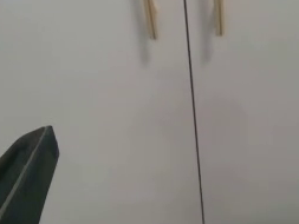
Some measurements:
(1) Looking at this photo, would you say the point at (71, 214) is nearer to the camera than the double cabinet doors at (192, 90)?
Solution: no
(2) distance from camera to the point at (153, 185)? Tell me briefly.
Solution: Roughly 0.660 m.
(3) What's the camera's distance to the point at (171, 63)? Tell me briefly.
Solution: Close to 0.529 m.
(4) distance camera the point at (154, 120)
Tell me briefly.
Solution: About 0.584 m from the camera.
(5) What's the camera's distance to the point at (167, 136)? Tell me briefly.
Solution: It's roughly 0.598 m from the lens.
